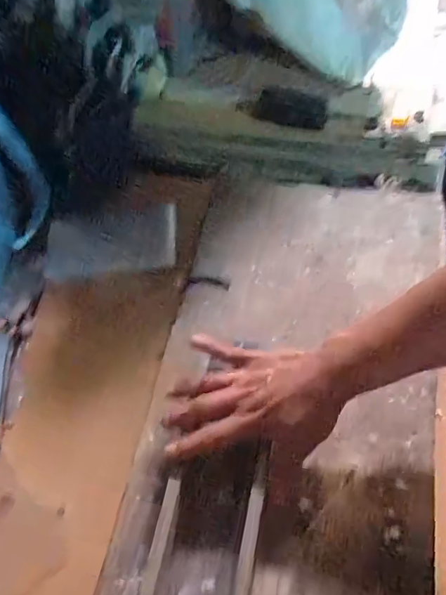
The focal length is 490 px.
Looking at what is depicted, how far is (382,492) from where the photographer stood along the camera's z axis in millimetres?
452

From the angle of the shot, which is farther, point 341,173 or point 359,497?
point 341,173

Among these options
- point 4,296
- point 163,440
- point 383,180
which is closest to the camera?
point 163,440

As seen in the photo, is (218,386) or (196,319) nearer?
(218,386)

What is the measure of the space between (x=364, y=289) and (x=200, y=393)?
0.25 metres

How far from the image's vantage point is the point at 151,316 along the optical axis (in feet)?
2.07

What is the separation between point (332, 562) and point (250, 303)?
293 mm

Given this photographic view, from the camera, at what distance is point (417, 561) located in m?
0.42

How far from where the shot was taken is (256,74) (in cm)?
87.4

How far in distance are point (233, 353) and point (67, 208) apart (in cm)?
41.0

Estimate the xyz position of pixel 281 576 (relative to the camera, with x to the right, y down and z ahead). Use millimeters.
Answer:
(52, 254, 416)

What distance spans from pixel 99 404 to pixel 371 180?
21.55 inches

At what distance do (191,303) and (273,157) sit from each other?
31.3 cm

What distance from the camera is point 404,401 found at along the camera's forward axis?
1.661 ft

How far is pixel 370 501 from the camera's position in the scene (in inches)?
17.59

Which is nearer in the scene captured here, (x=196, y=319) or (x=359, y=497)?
(x=359, y=497)

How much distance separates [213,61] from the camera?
34.01 inches

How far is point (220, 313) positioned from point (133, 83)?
15.58 inches

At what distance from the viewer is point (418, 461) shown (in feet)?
1.60

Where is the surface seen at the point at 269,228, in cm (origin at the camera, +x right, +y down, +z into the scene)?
(5.9, -8.1, 66.9)

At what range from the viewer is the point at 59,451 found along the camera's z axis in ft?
1.82

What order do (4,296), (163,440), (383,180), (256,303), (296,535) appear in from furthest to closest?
(383,180) > (4,296) > (256,303) > (163,440) > (296,535)

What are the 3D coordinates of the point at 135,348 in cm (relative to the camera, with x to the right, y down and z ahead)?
(-11.1, 7.0, 61.0)
